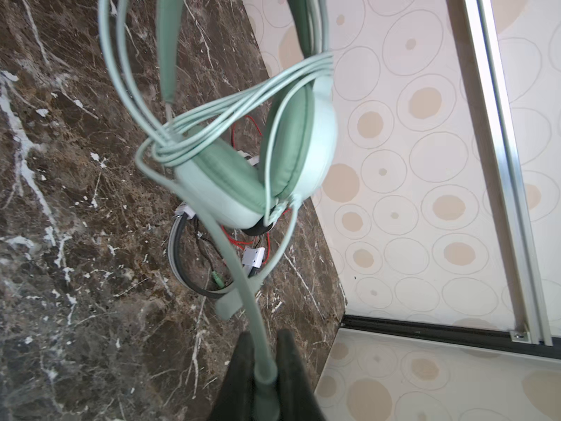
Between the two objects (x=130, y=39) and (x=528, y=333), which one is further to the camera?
(x=528, y=333)

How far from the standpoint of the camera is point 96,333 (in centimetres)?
25.8

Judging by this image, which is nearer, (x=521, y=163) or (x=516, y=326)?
(x=521, y=163)

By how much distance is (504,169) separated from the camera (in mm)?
464

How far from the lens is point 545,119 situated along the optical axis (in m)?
0.436

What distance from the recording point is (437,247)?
0.608m

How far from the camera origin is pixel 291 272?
1.894 ft

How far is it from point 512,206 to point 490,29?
29.7cm

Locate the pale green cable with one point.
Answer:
[242,286]

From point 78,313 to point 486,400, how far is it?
747 mm

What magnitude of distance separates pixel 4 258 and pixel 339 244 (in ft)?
2.274

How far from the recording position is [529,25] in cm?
40.4

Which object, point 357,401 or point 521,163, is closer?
point 521,163

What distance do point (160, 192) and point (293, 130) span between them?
25.1 centimetres

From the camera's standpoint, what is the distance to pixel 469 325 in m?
0.638

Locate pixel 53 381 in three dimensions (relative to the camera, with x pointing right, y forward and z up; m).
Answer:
(-0.228, 0.224, -0.161)

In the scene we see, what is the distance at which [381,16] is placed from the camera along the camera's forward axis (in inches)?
19.31

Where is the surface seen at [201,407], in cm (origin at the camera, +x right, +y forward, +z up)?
(-11.7, 34.5, -27.2)
